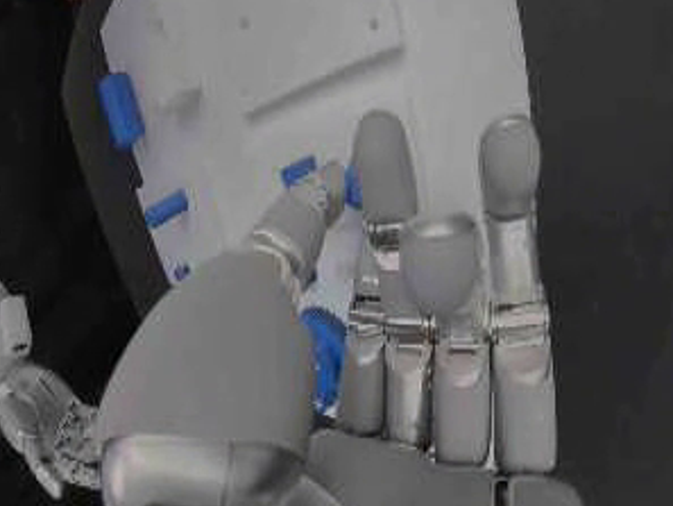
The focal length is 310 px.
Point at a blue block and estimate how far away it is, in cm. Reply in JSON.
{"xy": [116, 91], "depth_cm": 24.9}
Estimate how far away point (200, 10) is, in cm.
17.5
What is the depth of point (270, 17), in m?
0.146
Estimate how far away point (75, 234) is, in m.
0.621
